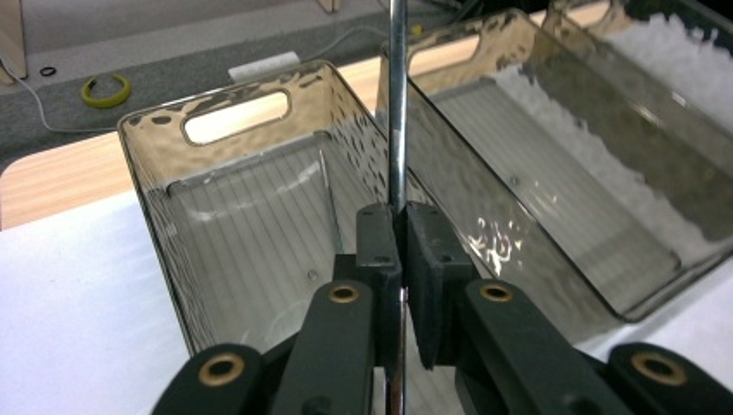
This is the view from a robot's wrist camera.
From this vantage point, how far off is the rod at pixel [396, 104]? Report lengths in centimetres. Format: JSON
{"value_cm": 8.7}
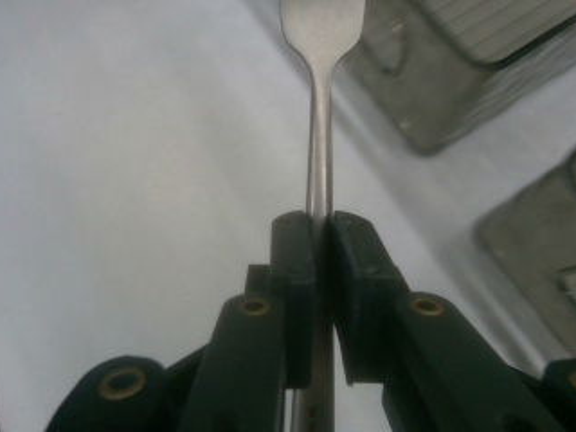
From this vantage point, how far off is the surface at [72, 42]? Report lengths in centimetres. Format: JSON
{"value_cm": 23.6}
